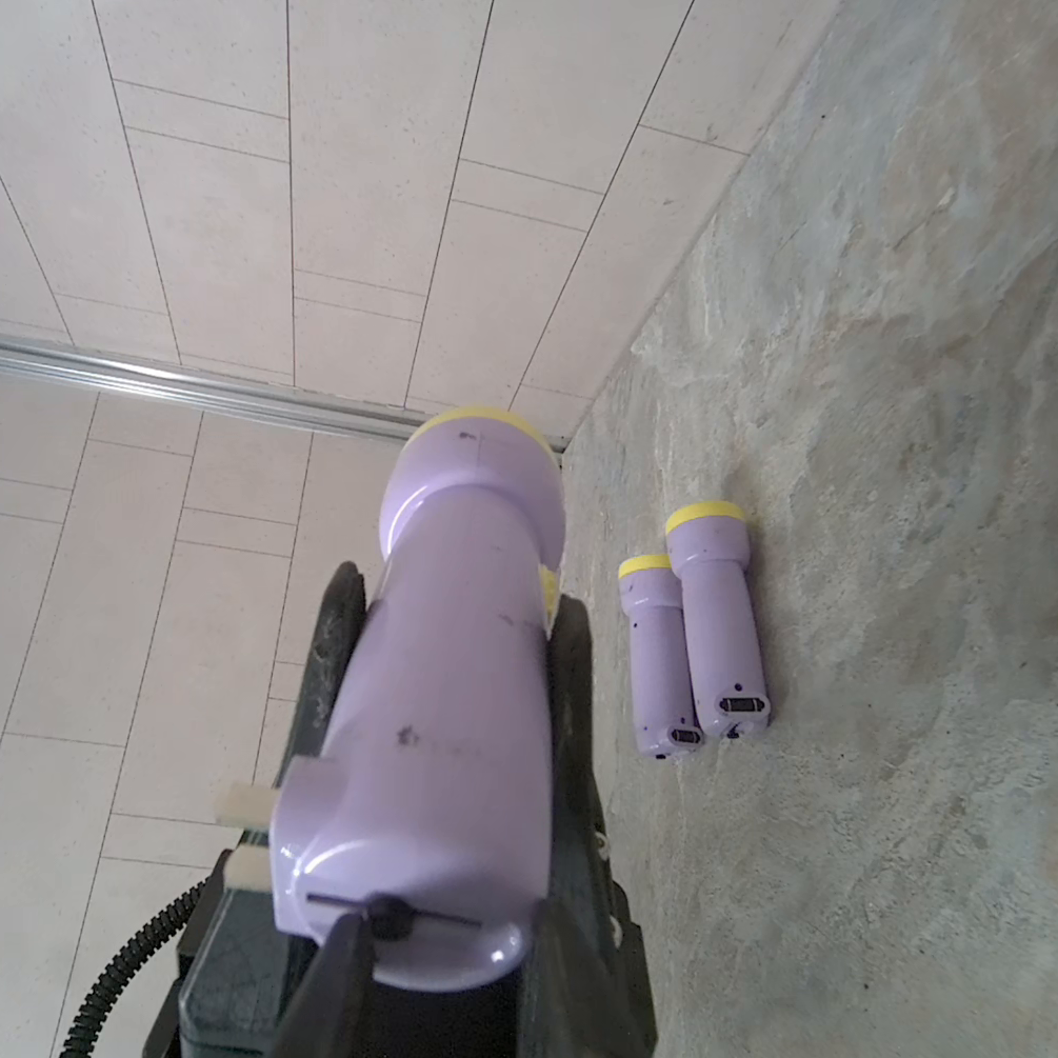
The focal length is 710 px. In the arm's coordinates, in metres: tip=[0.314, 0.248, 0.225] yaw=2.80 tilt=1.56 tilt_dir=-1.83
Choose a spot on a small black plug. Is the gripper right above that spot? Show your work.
Small black plug: pixel (391, 915)
Spot straight below the gripper: (448, 937)
Gap right in the image ≈ 0.000 m
Gap up in the image ≈ 0.002 m
Image right, in the arm's axes = (cos(yaw), sin(yaw)) = (cos(2.80), sin(2.80)) = (-0.942, 0.335)
Image up, in the arm's axes = (-sin(yaw), cos(yaw)) = (-0.335, -0.942)
Move = gap right × image right + gap up × image up = 0.000 × (-0.942, 0.335) + 0.002 × (-0.335, -0.942) = (-0.001, -0.002) m
Goal = tip + move = (0.314, 0.248) + (-0.001, -0.002) = (0.313, 0.246) m
Length of the move = √((-0.001)² + (-0.002)²) = 0.002 m
Lined up (within 0.02 m)? 0.002 < 0.02, so yes
